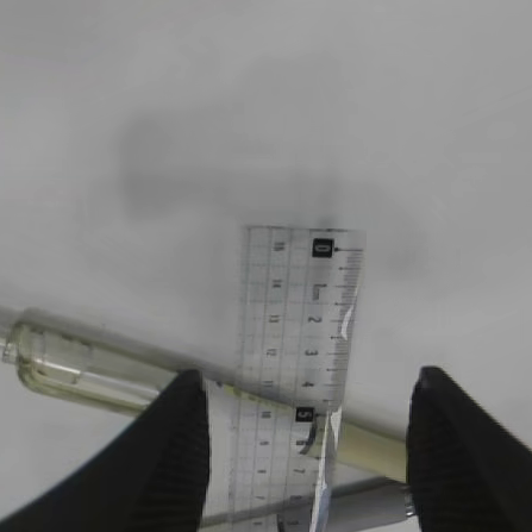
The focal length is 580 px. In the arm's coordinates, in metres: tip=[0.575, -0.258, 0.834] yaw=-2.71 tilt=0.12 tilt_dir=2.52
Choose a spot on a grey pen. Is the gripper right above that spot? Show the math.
Grey pen: pixel (363, 506)
Going straight down, the gripper lands at: (295, 295)
Offset right in the image ~ 0.021 m
Offset up in the image ~ -0.077 m
Image right, in the arm's axes = (cos(yaw), sin(yaw)) = (cos(-2.71), sin(-2.71)) = (-0.908, -0.418)
Image up, in the arm's axes = (-sin(yaw), cos(yaw)) = (0.418, -0.908)
Move = offset right * image right + offset up * image up = 0.021 * (-0.908, -0.418) + (-0.077) * (0.418, -0.908) = (-0.051, 0.061) m
Target = tip + move = (0.575, -0.258) + (-0.051, 0.061) = (0.524, -0.197) m
Length of the move = sqrt((-0.051)**2 + 0.061**2) = 0.080 m
Lined up (within 0.02 m)? 0.080 >= 0.02, so no
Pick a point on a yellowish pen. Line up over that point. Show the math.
Yellowish pen: pixel (83, 362)
Going straight down, the gripper lands at: (295, 295)
Offset right in the image ~ -0.055 m
Offset up in the image ~ -0.017 m
Image right, in the arm's axes = (cos(yaw), sin(yaw)) = (cos(-2.71), sin(-2.71)) = (-0.908, -0.418)
Image up, in the arm's axes = (-sin(yaw), cos(yaw)) = (0.418, -0.908)
Move = offset right * image right + offset up * image up = -0.055 * (-0.908, -0.418) + (-0.017) * (0.418, -0.908) = (0.043, 0.038) m
Target = tip + move = (0.575, -0.258) + (0.043, 0.038) = (0.618, -0.220) m
Length of the move = sqrt(0.043**2 + 0.038**2) = 0.057 m
Lined up before the move (within 0.02 m)? 0.057 >= 0.02, so no
